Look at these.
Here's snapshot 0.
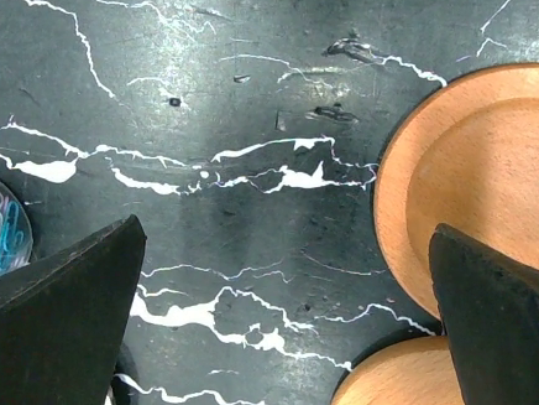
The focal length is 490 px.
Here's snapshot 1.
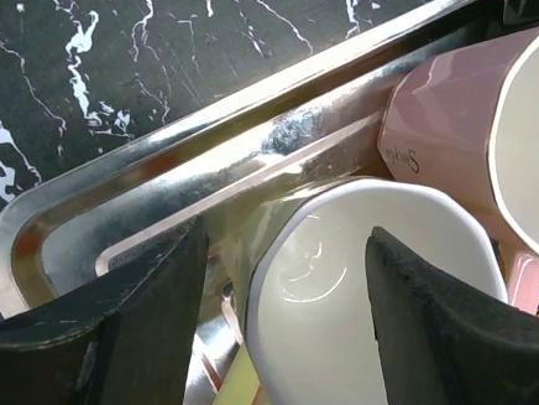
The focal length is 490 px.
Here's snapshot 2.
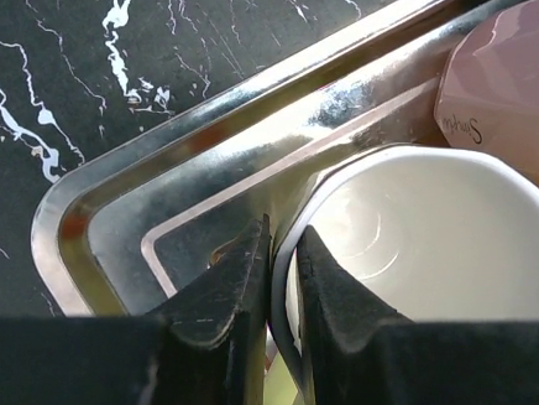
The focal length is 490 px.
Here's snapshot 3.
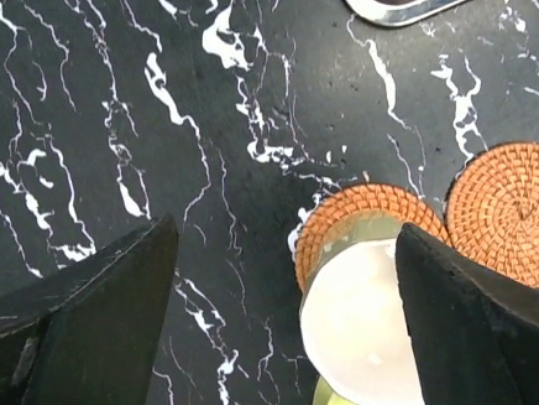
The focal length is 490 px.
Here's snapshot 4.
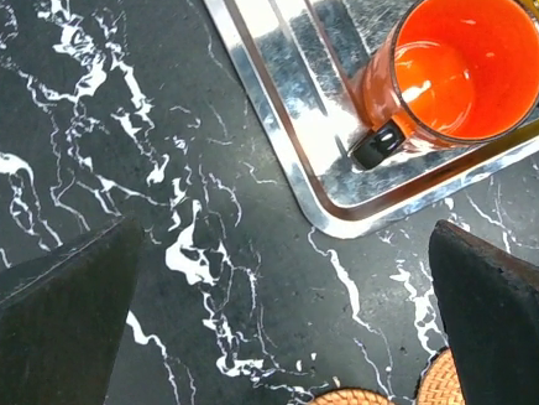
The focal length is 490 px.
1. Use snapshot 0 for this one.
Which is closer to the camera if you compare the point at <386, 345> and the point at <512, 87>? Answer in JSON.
{"result": "point at <512, 87>"}
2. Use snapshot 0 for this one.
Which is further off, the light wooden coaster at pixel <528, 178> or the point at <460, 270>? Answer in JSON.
{"result": "light wooden coaster at pixel <528, 178>"}
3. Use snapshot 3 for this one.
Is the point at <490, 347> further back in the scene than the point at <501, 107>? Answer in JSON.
{"result": false}
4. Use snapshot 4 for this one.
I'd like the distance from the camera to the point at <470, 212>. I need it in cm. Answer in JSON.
{"result_cm": 34.1}
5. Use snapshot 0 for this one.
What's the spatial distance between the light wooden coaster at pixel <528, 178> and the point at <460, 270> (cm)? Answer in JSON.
{"result_cm": 4.8}
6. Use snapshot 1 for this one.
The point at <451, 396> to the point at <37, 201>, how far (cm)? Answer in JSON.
{"result_cm": 20.4}
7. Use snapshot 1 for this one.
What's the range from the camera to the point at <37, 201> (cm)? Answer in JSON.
{"result_cm": 22.2}
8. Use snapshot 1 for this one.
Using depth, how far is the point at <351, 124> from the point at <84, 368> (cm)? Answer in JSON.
{"result_cm": 21.0}
